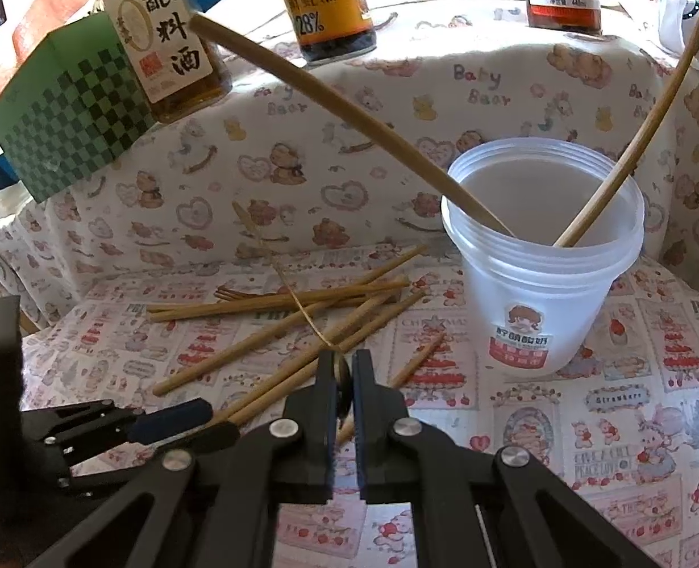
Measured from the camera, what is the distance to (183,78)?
21.1 cm

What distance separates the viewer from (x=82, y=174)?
0.238m

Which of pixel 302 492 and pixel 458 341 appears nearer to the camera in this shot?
pixel 302 492

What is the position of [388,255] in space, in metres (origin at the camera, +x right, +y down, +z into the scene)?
(0.032, -0.022, 0.278)

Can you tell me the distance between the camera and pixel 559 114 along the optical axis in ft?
0.591

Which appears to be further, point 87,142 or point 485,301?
point 87,142

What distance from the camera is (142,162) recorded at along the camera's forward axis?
24.6 cm

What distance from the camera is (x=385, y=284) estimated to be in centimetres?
25.0

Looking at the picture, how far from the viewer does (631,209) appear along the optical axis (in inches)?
4.48

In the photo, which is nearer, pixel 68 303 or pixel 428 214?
pixel 428 214

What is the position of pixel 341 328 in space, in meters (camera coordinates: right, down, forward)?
(-0.005, 0.030, 0.233)

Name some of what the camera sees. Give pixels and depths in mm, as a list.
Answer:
- thin golden utensil (244, 215): 279 mm
- green checkered box (74, 103): 181 mm
- translucent cup (540, 296): 123 mm

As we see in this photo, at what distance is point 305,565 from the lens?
13.2cm

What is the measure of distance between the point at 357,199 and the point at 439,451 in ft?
0.699

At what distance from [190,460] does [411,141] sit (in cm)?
21.9

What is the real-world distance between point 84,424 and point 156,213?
20.1cm

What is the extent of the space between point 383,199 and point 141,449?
261 mm

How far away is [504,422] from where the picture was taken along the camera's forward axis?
0.163 metres
